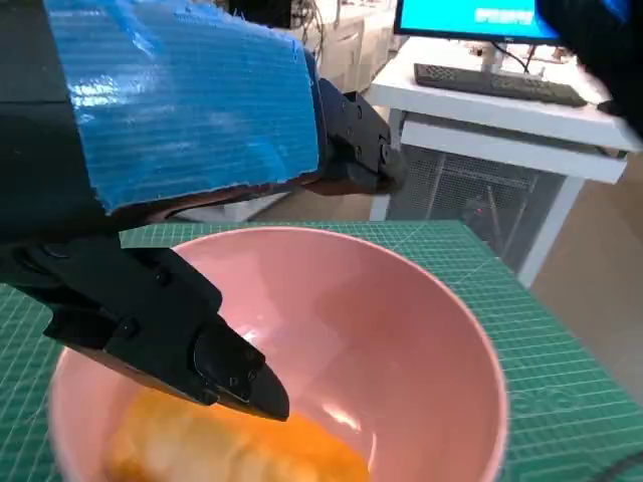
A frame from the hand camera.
### Which is more close to camera, the pink wall at column 422, row 332 or the surface at column 435, row 20?
A. the pink wall at column 422, row 332
B. the surface at column 435, row 20
A

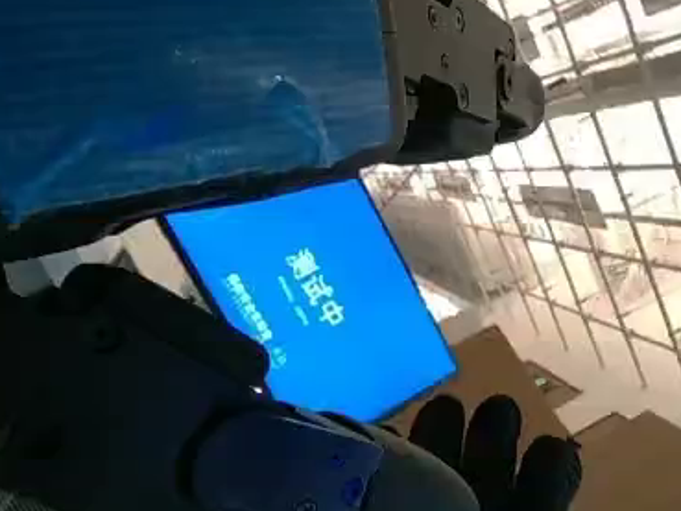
### Which is more close to camera, the blue screen at column 314, row 303 or the surface at column 608, row 96?
A. the blue screen at column 314, row 303
B. the surface at column 608, row 96
A

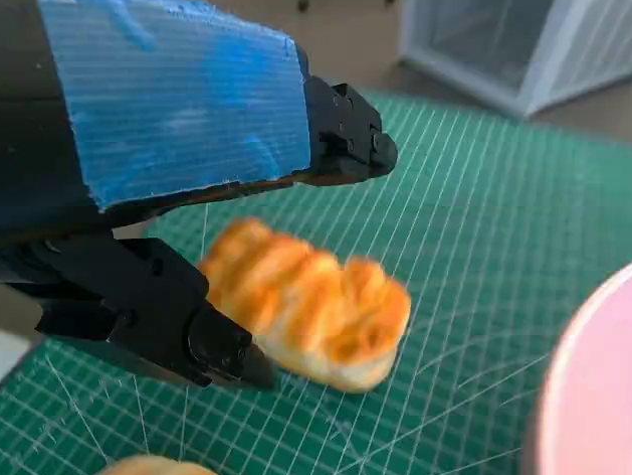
### Which is more close to camera, the surface at column 617, row 98 or the surface at column 197, row 425?
A. the surface at column 617, row 98
B. the surface at column 197, row 425
B

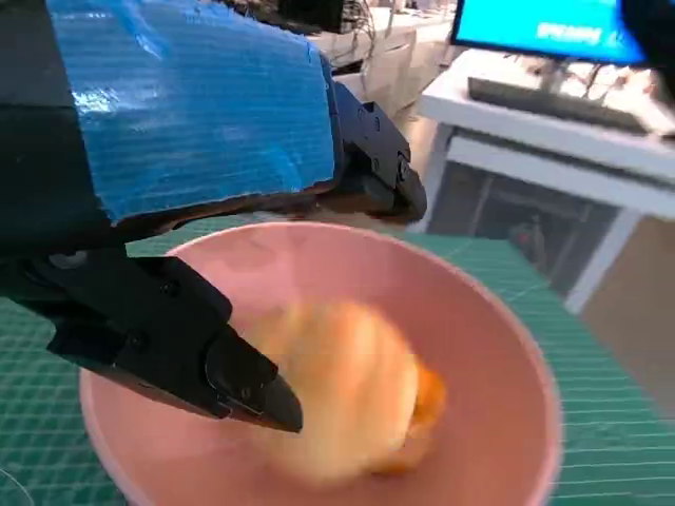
### Which is more close to camera, the white desk at column 548, row 127 or the surface at column 422, row 42?
A. the white desk at column 548, row 127
B. the surface at column 422, row 42
A

